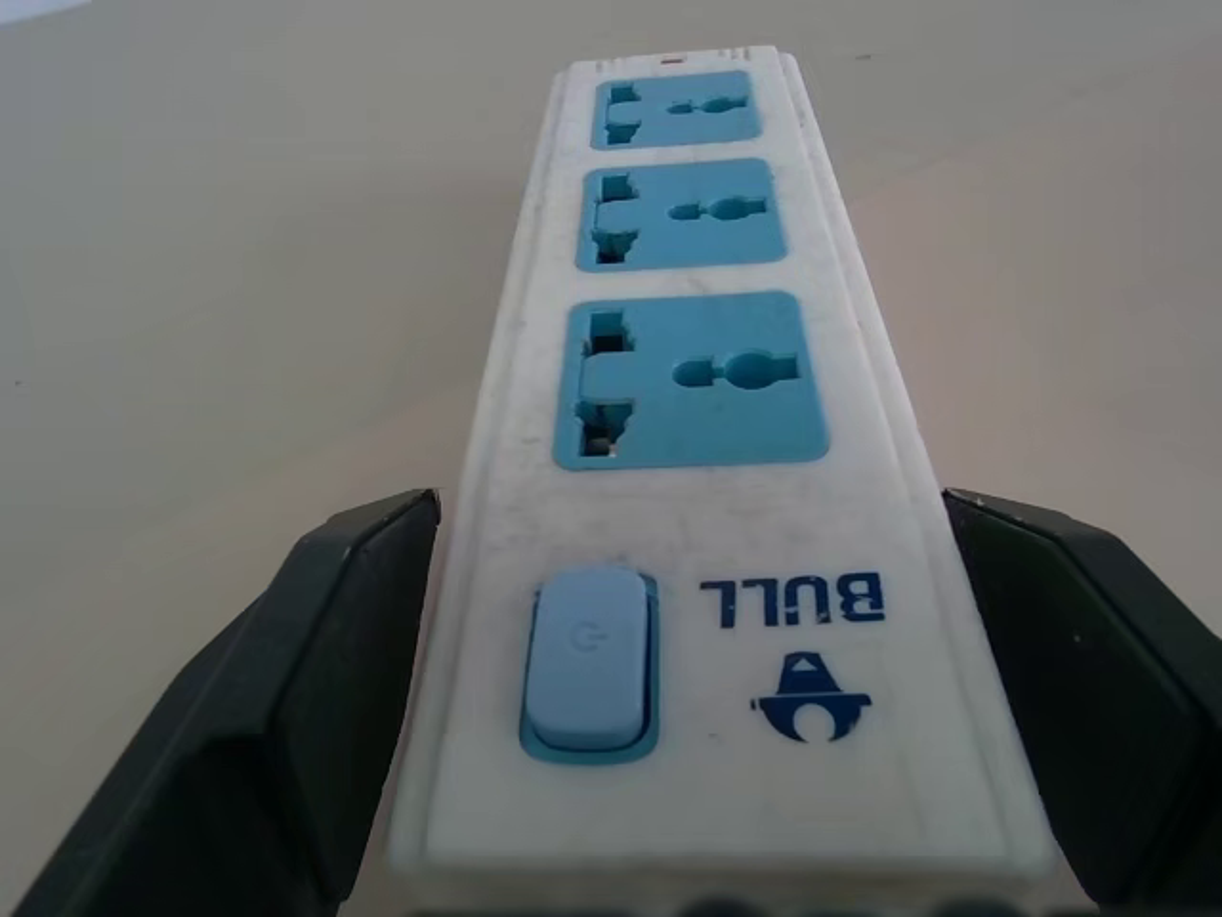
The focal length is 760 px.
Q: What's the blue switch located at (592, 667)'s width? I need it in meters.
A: My estimate is 0.012 m.
